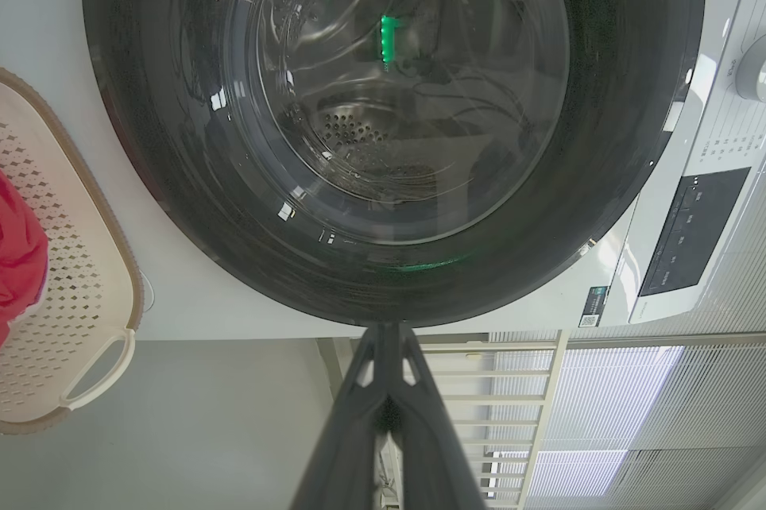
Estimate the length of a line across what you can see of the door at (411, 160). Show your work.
Real size: about 48.7 cm
Edges: (133, 160), (655, 160)
Size in pixels = 655 - 133 = 522 px
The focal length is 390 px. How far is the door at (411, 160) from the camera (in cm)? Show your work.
Distance = focal length * real size / size in pixels = 390 * 48.7 / 522 = 36.4 cm
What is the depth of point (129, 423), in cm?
65.4
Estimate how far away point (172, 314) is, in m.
0.544
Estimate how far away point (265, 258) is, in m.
0.436
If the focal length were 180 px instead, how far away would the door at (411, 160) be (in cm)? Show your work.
Distance = focal length * real size / size in pixels = 180 * 48.7 / 522 = 16.8 cm
